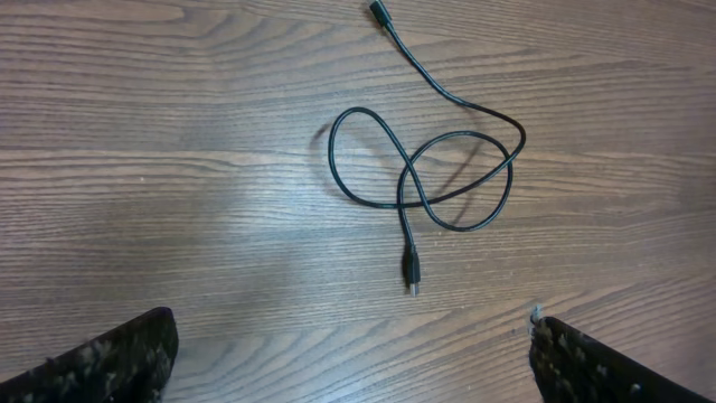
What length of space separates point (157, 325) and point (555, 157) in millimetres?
439

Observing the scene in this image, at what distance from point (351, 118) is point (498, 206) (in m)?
0.177

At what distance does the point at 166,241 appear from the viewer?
0.969 ft

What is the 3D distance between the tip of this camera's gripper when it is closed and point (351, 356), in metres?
0.267

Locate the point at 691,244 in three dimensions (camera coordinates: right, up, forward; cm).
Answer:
(44.5, -5.7, 48.2)

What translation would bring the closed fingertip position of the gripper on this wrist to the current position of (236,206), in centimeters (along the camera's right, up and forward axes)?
(-10.4, 3.0, 21.7)

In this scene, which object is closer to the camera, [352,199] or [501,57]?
[352,199]

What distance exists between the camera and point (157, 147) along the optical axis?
296mm

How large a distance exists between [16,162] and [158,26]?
0.491ft

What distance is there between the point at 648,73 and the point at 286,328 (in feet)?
1.785

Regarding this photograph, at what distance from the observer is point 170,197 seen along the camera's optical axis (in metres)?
0.298

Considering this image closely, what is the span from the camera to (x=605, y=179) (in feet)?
1.445

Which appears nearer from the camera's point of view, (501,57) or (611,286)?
(501,57)

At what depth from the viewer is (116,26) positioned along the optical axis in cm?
29.1

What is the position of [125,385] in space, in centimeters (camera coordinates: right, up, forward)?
(-5.0, -3.9, 7.7)

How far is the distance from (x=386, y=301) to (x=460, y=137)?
0.607ft

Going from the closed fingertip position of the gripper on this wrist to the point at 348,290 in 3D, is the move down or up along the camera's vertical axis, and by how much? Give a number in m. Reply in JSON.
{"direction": "down", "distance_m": 0.049}

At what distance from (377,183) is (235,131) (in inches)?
5.40

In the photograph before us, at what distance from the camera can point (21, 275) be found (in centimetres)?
26.6

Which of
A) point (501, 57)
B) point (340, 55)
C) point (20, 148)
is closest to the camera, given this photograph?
point (20, 148)

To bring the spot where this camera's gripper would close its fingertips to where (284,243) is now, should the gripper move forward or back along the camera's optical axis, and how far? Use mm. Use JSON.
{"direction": "forward", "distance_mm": 228}

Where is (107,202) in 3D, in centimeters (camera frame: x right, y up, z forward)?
(-19.8, 0.0, 28.4)

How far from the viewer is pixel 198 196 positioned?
304 mm

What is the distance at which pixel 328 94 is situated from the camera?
0.341 meters

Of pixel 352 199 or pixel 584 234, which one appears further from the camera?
pixel 584 234

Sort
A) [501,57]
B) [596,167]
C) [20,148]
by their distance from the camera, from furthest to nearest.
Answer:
[596,167] > [501,57] > [20,148]

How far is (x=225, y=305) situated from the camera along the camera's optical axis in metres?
0.307
